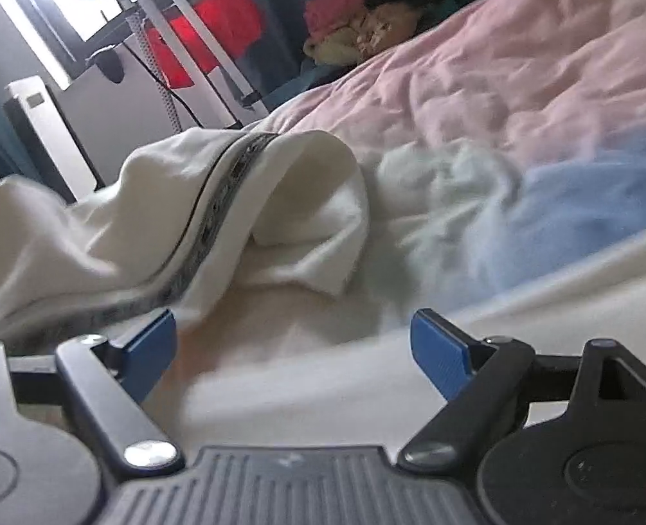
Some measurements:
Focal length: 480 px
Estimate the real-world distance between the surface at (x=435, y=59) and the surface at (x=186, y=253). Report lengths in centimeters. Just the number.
28.3
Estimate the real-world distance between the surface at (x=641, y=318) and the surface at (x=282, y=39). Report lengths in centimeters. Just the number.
141.0
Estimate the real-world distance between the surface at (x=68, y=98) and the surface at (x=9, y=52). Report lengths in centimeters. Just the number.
35.8
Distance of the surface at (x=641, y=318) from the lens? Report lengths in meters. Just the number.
0.156
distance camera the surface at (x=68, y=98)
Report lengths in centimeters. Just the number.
156.8
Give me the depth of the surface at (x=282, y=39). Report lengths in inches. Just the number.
53.2
